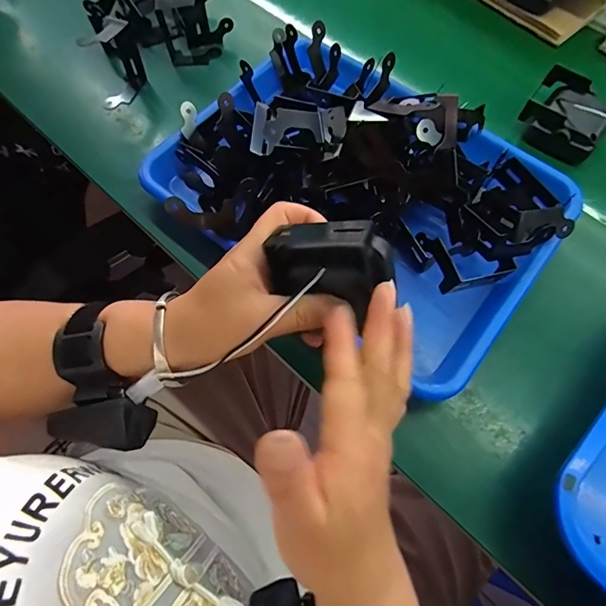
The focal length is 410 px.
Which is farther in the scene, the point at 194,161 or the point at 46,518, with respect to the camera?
the point at 194,161

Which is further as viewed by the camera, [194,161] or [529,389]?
[194,161]

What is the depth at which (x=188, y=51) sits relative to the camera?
1.548ft

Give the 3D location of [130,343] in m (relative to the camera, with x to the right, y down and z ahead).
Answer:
(-0.107, 0.025, 0.257)

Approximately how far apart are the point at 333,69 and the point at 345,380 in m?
0.327

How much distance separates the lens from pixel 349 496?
0.619 feet

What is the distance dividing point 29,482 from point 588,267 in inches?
18.18

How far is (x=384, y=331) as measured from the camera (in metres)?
0.222

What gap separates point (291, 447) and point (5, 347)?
231 mm

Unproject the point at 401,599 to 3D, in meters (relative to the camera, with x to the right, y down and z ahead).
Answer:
(0.050, 0.149, 0.208)

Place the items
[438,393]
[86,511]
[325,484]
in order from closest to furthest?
[325,484] < [86,511] < [438,393]

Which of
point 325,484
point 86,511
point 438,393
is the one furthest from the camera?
point 438,393

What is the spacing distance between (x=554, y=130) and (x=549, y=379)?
246 mm

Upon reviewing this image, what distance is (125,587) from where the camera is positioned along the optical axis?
208 millimetres

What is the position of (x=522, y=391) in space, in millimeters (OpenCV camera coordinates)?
(176, 71, 333)

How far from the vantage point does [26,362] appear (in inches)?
11.17

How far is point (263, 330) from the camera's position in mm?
238

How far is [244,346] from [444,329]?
0.593 feet

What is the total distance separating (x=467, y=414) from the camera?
12.36 inches

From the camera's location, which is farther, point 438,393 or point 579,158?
point 579,158

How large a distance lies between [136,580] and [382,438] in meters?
0.146

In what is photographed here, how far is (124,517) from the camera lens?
235 mm

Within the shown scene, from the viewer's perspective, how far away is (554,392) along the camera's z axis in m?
0.333
